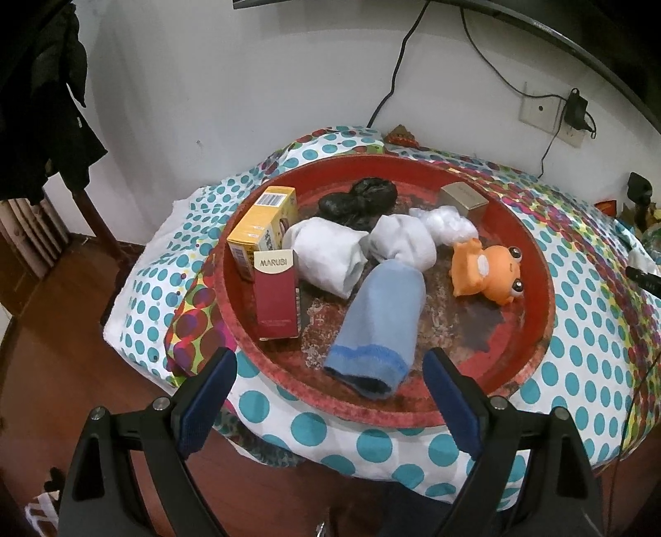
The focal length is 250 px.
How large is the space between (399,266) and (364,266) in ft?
0.208

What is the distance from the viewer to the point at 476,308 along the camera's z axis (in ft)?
0.670

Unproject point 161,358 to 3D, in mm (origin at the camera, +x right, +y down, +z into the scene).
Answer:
(-266, 124, 326)

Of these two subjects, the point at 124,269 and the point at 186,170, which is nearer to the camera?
the point at 186,170

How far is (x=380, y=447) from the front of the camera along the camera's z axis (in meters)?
0.140

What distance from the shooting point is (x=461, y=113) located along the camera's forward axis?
35.5 centimetres

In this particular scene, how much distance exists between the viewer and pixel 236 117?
1.556 feet

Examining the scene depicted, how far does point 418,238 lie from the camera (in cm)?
19.9

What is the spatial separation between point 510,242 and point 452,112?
0.296 metres

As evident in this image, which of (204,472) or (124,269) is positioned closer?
(204,472)

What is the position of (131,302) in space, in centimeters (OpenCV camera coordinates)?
(-37.2, 4.2, 36.9)

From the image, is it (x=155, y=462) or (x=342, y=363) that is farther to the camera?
(x=342, y=363)

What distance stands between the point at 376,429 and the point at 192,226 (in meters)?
0.576

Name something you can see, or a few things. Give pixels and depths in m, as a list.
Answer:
- red tray [533, 331]: 0.164 m

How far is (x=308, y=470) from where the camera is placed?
22.86 inches

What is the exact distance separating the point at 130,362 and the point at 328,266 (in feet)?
1.466

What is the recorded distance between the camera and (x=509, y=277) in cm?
17.9

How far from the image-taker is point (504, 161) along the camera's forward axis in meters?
0.391
